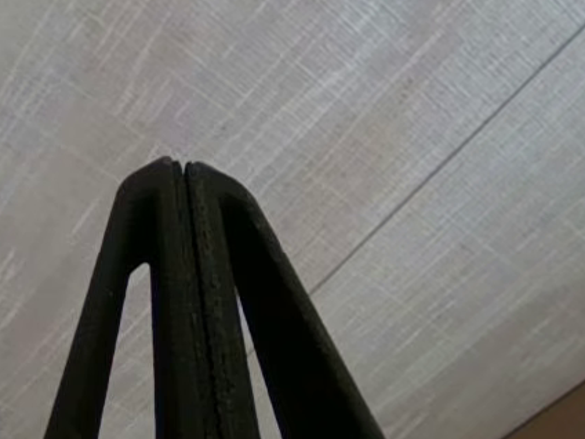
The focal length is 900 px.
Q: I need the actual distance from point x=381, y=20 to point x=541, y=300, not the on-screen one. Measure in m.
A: 0.152 metres
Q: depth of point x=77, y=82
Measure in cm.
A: 30.1 centimetres
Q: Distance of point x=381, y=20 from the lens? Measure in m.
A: 0.319 metres
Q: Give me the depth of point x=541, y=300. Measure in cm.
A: 40.5 centimetres
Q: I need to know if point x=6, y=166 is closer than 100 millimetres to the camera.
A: no
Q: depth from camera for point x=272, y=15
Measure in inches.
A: 12.1 inches
